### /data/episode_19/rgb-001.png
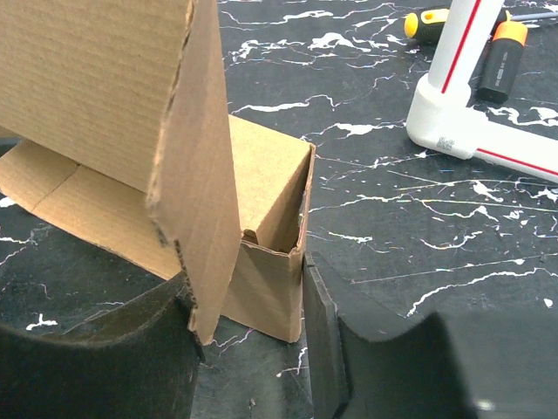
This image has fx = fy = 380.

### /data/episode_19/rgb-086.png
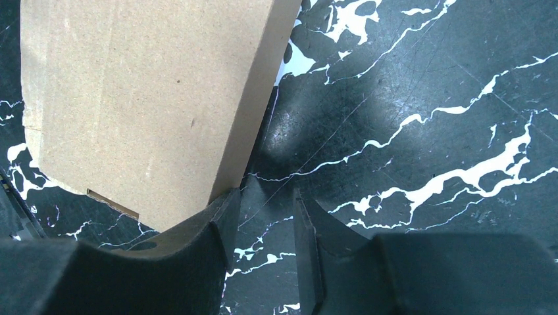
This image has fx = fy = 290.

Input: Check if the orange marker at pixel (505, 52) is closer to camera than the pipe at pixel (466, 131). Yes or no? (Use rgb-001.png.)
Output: No.
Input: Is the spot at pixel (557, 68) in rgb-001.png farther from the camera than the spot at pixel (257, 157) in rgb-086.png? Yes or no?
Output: Yes.
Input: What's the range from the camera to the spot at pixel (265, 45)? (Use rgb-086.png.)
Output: Approx. 106 mm.
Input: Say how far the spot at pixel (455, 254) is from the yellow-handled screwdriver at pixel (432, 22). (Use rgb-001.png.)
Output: Approx. 227 mm.
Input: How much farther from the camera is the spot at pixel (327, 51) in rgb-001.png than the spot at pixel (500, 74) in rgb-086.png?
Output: 227 mm.
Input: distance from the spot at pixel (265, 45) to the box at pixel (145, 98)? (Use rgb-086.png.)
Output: Approx. 53 mm.
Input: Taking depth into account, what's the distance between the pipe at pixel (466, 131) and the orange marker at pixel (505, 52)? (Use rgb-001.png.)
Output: Approx. 132 mm.
